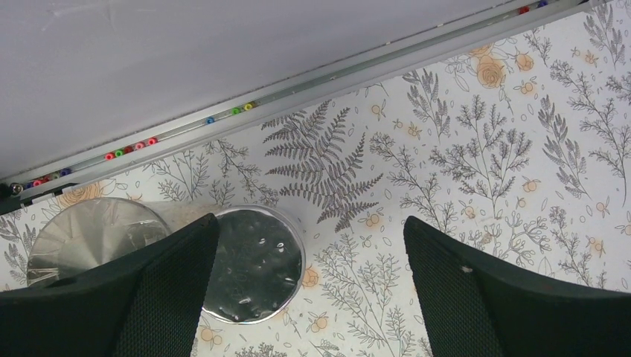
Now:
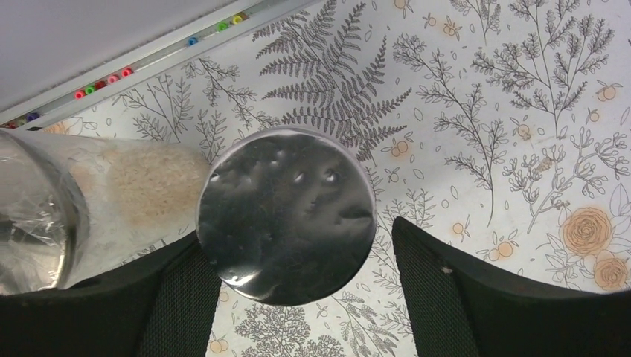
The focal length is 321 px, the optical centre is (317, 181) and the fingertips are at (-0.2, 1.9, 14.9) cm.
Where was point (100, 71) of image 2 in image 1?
[131, 139]
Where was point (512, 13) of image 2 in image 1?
[458, 123]
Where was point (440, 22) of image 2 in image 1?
[406, 126]
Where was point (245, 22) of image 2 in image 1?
[254, 110]
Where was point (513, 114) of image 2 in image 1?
[461, 198]
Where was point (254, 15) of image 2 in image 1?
[262, 104]
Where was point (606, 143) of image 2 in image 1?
[532, 225]
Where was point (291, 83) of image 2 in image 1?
[289, 164]
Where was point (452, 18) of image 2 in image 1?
[414, 123]
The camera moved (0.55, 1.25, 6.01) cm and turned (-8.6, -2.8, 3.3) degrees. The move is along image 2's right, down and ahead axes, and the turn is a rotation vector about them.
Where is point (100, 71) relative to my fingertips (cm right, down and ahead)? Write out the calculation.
Same point in image 1: (131, 139)
Lens distortion: small
Corrected for the turn = (131, 139) rotated by (8.6, 2.8, -3.3) degrees = (143, 101)
Disparity in x = 143 - 100 = 43 px
Pixels from centre = 143 - 317 = -174 px
Depth = (focal length × move right - pixels from centre × move ahead) / disparity = (321 × 0.55 - (-174) × 6.01) / 43 = (176.55 - (-1045.74)) / 43 = 1222.29 / 43 = 28.4 cm
Right of the camera ≈ -19.5 cm
Down from the camera ≈ -9.9 cm
Offset = (right, down, depth) - fingertips = (-19.5, -9.9, 28.4) - (-0.2, 1.9, 14.9) = (-19.3, -11.8, 13.5) cm
Would the fingertips close on that exact spot? no
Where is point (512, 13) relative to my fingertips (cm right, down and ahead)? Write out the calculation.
Same point in image 1: (458, 123)
Lens distortion: small
Corrected for the turn = (458, 123) rotated by (8.6, 2.8, -3.3) degrees = (478, 60)
Disparity in y = 60 - 13 = 47 px
Pixels from centre = 60 - 181 = -121 px
Depth = (focal length × move down - pixels from centre × move ahead) / disparity = (321 × 1.25 - (-121) × 6.01) / 47 = (401.25 - (-727.21)) / 47 = 1128.46 / 47 = 24.0 cm
Right of the camera ≈ 14.8 cm
Down from the camera ≈ -12.8 cm
Offset = (right, down, depth) - fingertips = (14.8, -12.8, 24.0) - (-0.2, 1.9, 14.9) = (15.0, -14.7, 9.1) cm
Would the fingertips close on that exact spot? no
